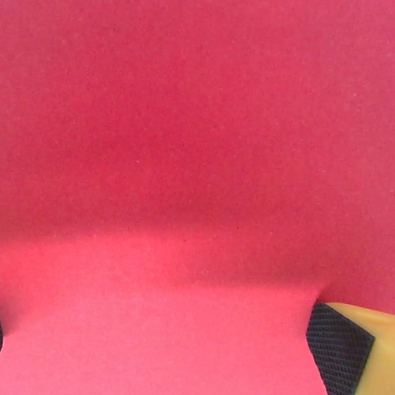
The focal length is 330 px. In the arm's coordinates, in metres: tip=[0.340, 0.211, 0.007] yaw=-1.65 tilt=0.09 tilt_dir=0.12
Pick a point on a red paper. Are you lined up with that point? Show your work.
Red paper: at (154, 160)
Where the gripper would land: (155, 319)
Offset right in the picture ~ 0.000 m
Offset up in the picture ~ 0.046 m
Picture right, in the arm's axes = (cos(yaw), sin(yaw)) = (cos(-1.65), sin(-1.65)) = (-0.079, -0.997)
Picture up, in the arm's axes = (-sin(yaw), cos(yaw)) = (0.997, -0.079)
Move = offset right * picture right + offset up * picture up = 0.000 * (-0.079, -0.997) + 0.046 * (0.997, -0.079) = (0.046, -0.004) m
Target = tip + move = (0.340, 0.211) + (0.046, -0.004) = (0.386, 0.207) m
Distance to move = sqrt(0.046**2 + (-0.004)**2) = 0.046 m
Lined up (within 0.02 m)? 0.046 >= 0.02, so no
